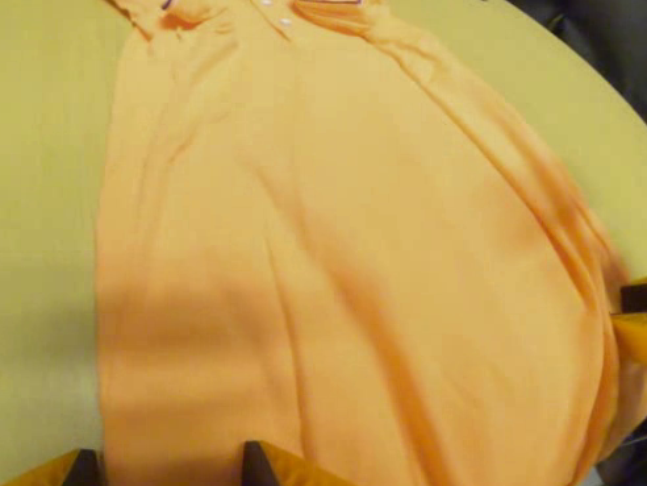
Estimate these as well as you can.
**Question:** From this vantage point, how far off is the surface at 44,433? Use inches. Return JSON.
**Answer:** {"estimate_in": 4.3}

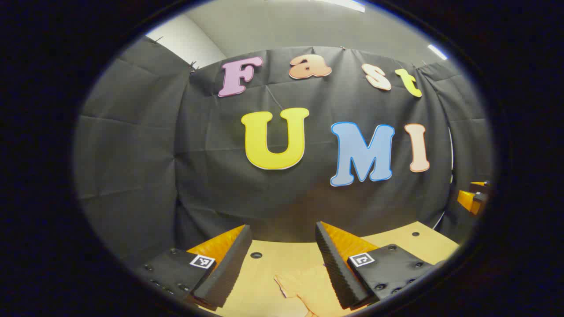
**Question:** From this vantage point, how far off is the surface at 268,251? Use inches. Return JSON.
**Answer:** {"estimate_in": 22.9}

